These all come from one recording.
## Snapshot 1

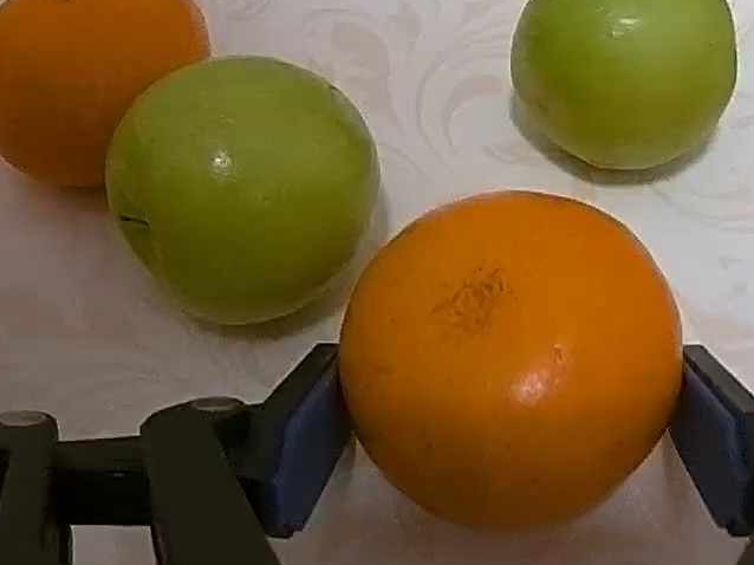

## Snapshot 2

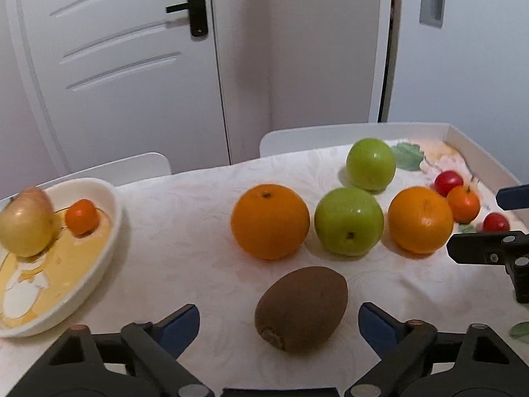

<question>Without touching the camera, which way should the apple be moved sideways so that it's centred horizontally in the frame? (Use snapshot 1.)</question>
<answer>right</answer>
